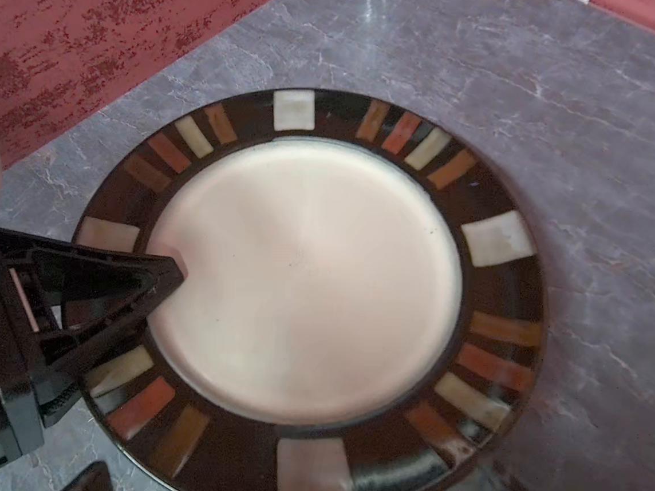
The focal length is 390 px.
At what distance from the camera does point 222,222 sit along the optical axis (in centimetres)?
22.5

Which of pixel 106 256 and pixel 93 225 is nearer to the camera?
pixel 106 256

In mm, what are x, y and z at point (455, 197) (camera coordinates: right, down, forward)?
(71, -25, 231)

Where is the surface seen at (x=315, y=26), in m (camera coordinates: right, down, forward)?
(-0.013, -0.181, 0.354)

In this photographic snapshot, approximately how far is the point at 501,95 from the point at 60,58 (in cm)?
37.2

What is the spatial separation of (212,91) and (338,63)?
108mm

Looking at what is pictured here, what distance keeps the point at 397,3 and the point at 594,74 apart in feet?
0.534

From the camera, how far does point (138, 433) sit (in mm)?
154

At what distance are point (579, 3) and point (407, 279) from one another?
0.272 metres

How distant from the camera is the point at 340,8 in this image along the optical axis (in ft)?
1.193

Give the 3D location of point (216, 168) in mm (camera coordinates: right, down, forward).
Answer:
(-70, -45, 237)

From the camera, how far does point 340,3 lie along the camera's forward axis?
0.366m

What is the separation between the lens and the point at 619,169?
0.260m

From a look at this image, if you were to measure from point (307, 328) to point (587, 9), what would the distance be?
1.054 ft

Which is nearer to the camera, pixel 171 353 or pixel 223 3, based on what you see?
pixel 171 353

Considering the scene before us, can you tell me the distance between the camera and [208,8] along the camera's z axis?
0.402m

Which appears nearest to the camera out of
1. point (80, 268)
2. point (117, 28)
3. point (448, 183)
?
point (80, 268)

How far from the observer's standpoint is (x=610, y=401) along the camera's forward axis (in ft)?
0.648

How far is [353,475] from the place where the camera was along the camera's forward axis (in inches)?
6.04

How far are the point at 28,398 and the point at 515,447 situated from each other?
0.205 m

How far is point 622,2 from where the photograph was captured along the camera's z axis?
1.131 feet

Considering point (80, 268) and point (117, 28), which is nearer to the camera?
point (80, 268)

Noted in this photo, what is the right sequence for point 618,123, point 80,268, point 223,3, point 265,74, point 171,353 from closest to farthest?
point 80,268 < point 171,353 < point 618,123 < point 265,74 < point 223,3
